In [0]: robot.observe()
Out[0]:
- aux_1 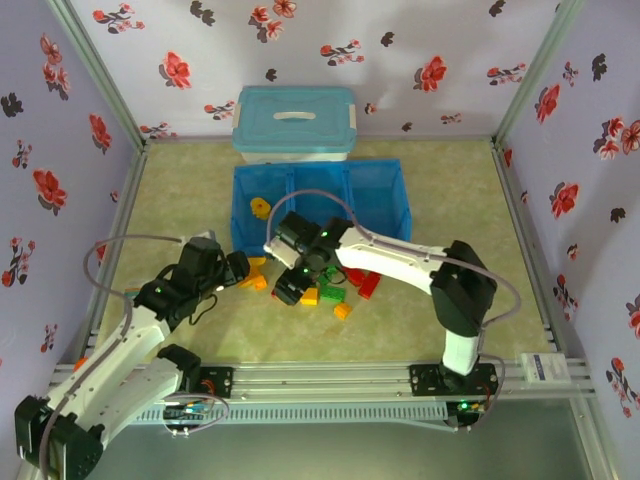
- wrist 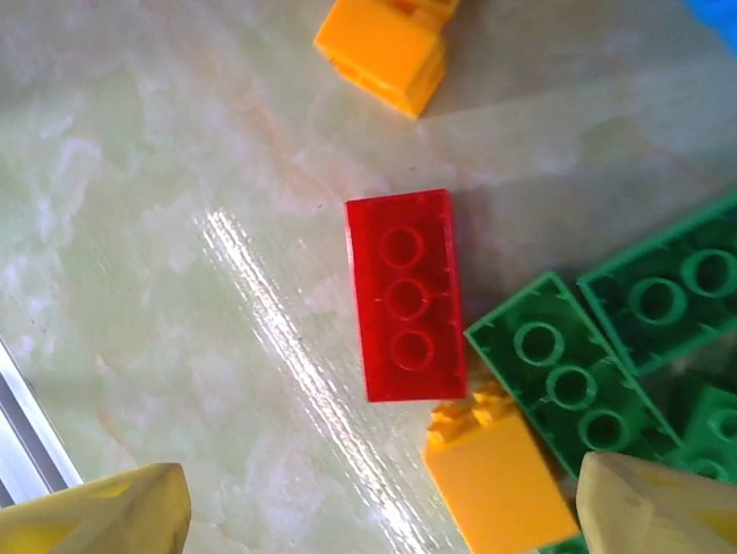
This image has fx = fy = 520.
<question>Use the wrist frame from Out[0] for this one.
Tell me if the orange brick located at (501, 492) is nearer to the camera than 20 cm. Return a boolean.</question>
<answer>true</answer>
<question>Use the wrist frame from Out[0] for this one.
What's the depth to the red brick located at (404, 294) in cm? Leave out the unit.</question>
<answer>16.0</answer>
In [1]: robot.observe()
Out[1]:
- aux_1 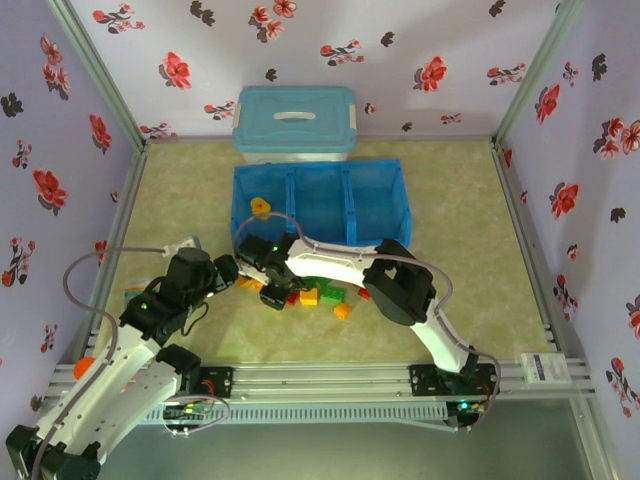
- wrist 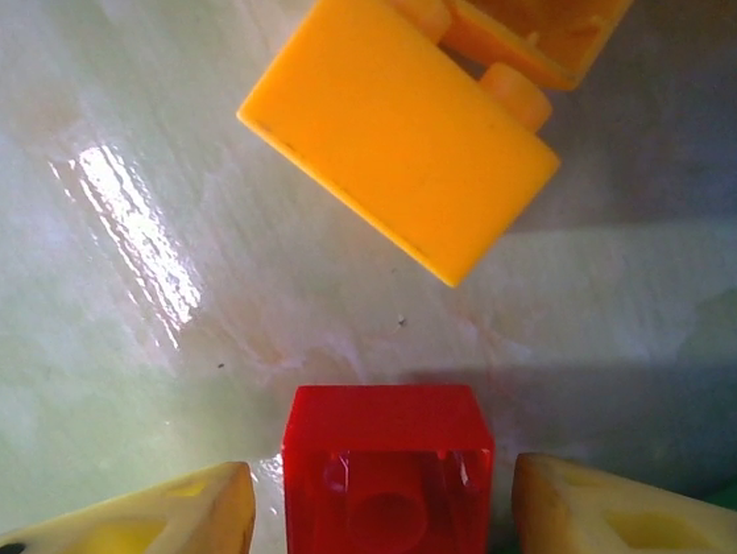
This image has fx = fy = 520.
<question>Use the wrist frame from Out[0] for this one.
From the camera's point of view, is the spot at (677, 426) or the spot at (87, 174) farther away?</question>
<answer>spot at (87, 174)</answer>
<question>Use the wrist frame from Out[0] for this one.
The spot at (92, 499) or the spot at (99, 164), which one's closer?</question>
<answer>spot at (92, 499)</answer>
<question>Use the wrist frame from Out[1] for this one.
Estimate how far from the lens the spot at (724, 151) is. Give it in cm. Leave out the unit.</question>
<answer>8.7</answer>
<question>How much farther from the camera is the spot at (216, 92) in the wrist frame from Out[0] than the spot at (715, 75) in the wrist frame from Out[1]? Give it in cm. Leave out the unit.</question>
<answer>10.5</answer>
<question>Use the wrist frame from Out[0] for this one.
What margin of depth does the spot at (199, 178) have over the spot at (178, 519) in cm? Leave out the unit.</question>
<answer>10.4</answer>
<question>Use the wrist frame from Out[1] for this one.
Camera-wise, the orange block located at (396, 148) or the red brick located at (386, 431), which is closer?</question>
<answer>orange block</answer>
